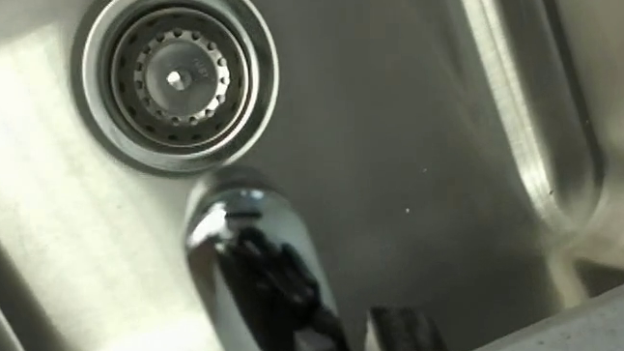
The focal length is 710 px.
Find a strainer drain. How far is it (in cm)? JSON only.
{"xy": [178, 53], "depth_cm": 43.3}
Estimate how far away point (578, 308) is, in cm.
31.9
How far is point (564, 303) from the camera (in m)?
0.34
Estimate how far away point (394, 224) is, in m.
0.45
